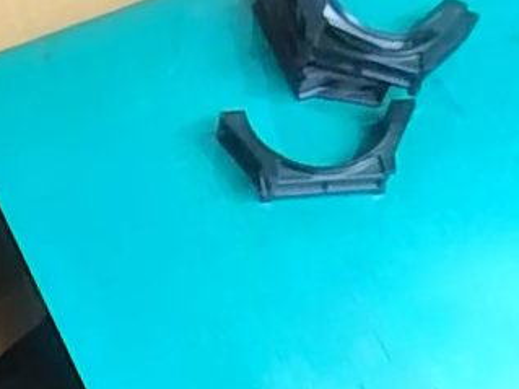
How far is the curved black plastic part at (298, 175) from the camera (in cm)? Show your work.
Endpoints: (217, 136), (410, 122)
Real size ≈ 9.3 cm
Size in the image = sqrt((410 - 217)^2 + (136 - 122)^2) = 194 px
Focal length ≈ 920 px
Distance from the camera = focal length * real size / size in the image = 920 * 9.3 / 194 = 44.1 cm
